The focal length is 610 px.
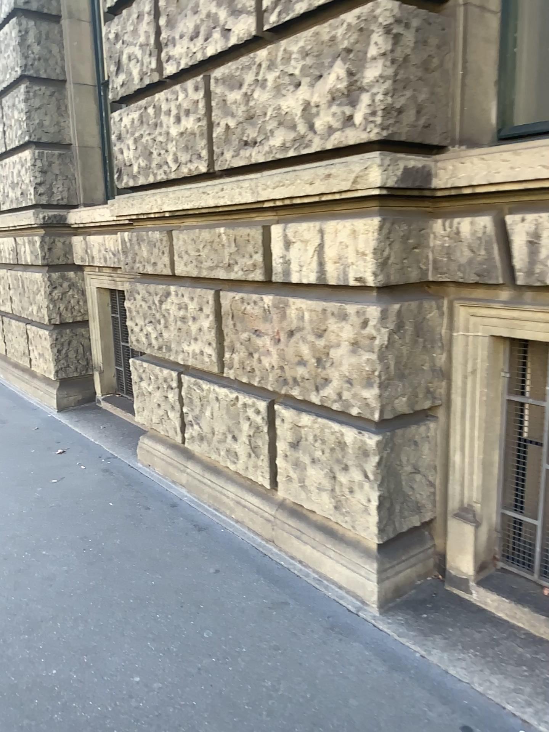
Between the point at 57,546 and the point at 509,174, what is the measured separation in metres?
2.69

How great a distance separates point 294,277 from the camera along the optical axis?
2.55 meters

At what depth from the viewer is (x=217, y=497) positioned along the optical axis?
3334 millimetres

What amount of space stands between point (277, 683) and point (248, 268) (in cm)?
171

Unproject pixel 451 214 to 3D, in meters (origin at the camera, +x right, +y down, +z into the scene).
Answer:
(0.66, -0.53, 2.23)

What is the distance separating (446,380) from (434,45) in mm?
1251

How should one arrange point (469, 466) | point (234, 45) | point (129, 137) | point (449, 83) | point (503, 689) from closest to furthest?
point (503, 689) → point (449, 83) → point (469, 466) → point (234, 45) → point (129, 137)

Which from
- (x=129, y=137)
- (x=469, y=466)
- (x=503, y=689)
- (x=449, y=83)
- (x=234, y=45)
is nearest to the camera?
(x=503, y=689)

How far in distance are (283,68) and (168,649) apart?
2.31 metres

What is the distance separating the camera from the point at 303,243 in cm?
248

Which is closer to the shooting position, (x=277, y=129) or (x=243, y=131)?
(x=277, y=129)

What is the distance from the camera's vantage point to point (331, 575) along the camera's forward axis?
2631 millimetres

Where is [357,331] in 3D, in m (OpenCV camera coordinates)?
(0.32, -0.10, 2.30)

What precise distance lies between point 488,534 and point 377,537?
1.59ft

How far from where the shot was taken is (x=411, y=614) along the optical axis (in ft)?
7.95

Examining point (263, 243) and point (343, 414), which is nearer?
point (343, 414)

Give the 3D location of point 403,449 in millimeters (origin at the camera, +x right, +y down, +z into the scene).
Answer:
(536, 375, 2498)

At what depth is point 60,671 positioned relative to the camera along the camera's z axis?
220 centimetres

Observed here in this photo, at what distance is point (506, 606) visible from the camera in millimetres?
2346

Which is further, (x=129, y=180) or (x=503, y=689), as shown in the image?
(x=129, y=180)

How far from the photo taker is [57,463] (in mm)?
4250

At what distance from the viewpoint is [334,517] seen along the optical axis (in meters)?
2.58

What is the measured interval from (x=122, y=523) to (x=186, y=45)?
2485mm
